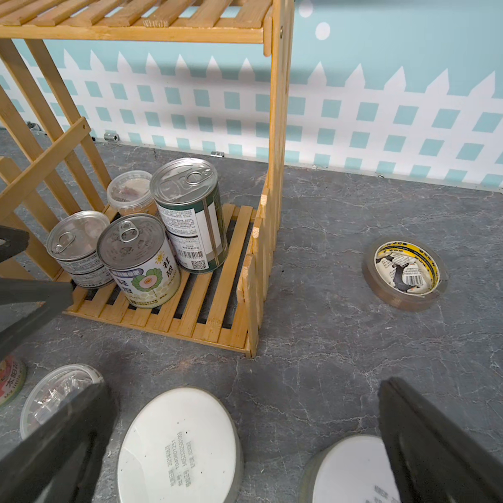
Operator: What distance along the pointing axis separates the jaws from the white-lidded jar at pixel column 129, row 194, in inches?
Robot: 12.7 in
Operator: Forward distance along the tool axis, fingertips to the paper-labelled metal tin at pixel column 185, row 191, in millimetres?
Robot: 237 mm
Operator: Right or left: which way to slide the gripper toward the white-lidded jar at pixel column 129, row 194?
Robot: Left
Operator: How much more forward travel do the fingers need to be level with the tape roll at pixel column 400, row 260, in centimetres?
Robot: 28.2 cm
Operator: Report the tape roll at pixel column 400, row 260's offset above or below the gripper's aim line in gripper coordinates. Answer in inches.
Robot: 4.3 in down
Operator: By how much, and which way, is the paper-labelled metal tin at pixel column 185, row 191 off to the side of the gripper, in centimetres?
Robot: 6.8 cm left
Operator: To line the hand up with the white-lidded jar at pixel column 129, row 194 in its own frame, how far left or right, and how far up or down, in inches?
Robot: 6.6 in left, 1.3 in down
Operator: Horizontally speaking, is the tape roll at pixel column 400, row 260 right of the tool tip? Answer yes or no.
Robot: Yes
